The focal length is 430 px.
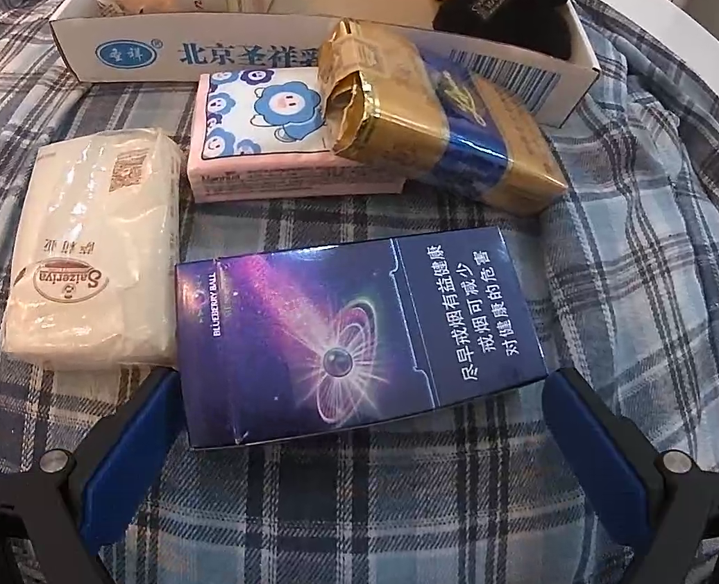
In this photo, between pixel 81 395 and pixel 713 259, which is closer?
pixel 81 395

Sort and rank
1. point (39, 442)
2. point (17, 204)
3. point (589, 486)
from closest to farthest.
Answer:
point (589, 486) → point (39, 442) → point (17, 204)

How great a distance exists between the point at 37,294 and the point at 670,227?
0.794ft

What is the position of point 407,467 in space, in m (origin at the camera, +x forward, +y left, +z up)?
(0.116, -0.014, -0.051)

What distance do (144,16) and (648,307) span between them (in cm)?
22.6

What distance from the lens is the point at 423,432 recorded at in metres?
0.120

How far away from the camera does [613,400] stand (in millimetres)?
123

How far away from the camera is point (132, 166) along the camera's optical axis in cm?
11.8

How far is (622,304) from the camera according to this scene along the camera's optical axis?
5.42 inches

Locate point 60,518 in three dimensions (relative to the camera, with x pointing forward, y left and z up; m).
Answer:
(0.051, 0.050, -0.040)

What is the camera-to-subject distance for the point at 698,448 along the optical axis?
0.391ft

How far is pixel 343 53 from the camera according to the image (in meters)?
0.107

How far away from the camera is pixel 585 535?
10.8 cm

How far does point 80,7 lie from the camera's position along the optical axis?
13.1 cm

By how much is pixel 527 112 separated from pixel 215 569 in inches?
7.49

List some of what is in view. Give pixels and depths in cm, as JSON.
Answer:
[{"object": "black pouch", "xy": [506, 5], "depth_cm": 14.5}, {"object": "gold-and-blue cigarette carton", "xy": [437, 126], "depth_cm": 10.7}, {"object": "cardboard box", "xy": [146, 53], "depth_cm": 14.1}, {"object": "pink tissue pack", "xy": [264, 133], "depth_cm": 12.4}, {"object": "purple cigarette carton", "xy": [361, 334], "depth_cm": 10.6}, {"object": "white tissue pack", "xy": [97, 244], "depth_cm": 10.6}]

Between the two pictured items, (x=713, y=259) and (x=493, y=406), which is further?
(x=713, y=259)

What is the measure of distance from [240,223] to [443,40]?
99 millimetres
